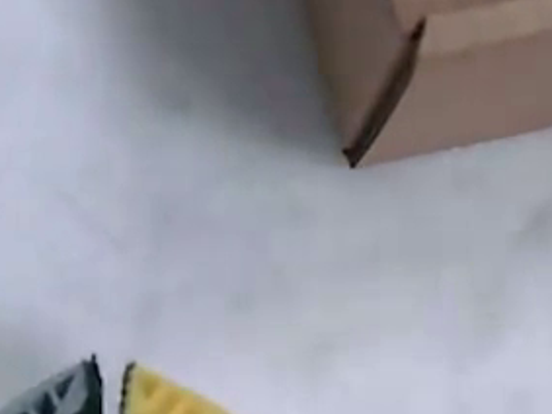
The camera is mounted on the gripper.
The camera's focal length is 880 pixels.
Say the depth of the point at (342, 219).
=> around 15.3 cm
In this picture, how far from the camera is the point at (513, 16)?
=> around 9.9 cm
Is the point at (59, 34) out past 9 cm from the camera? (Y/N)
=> Y
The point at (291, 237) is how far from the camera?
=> around 15.2 cm
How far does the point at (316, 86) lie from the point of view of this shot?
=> around 15.7 cm
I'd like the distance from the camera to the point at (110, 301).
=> around 14.8 cm
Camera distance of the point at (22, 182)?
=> around 15.1 cm
